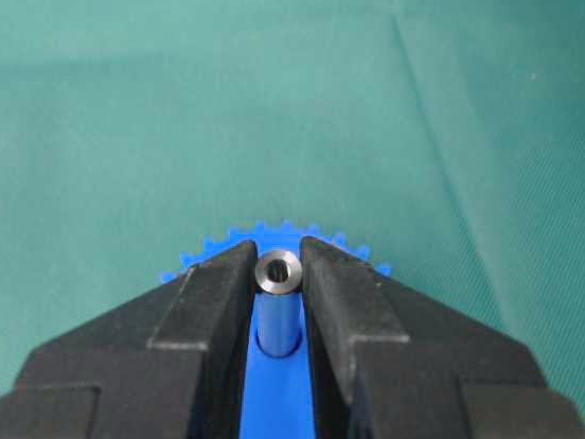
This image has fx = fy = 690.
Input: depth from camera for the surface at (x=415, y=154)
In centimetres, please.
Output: 27.6cm
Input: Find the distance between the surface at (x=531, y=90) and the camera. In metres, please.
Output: 0.289m
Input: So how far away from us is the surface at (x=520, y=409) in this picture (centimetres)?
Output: 7.6cm
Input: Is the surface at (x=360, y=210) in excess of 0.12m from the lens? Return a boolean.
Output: true
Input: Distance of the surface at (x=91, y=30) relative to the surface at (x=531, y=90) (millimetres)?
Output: 191mm
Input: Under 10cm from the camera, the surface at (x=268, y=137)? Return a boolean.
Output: false
